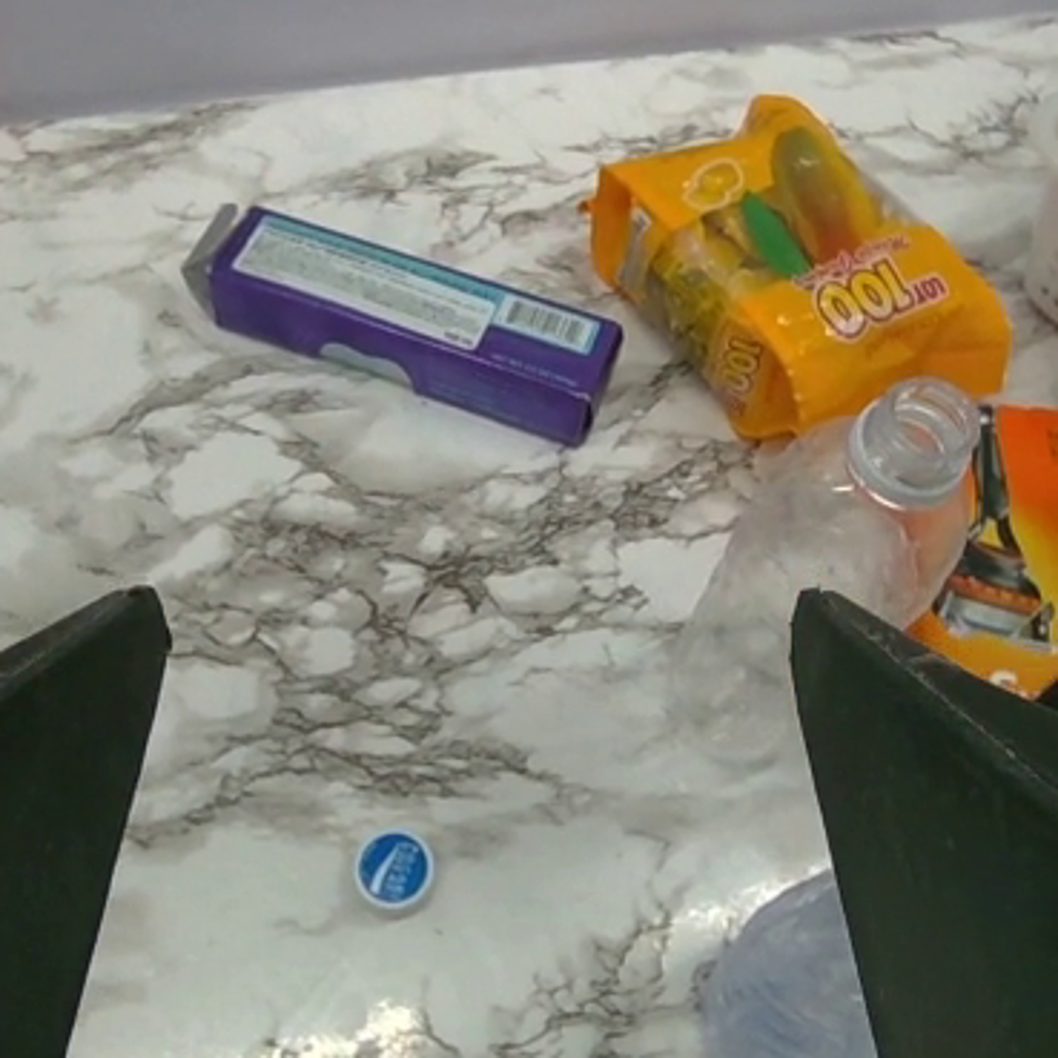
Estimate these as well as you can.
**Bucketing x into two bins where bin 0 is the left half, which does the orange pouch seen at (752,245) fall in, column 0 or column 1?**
column 1

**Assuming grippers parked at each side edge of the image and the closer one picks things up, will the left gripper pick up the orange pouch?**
no

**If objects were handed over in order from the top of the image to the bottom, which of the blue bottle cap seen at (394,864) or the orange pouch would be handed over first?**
the orange pouch

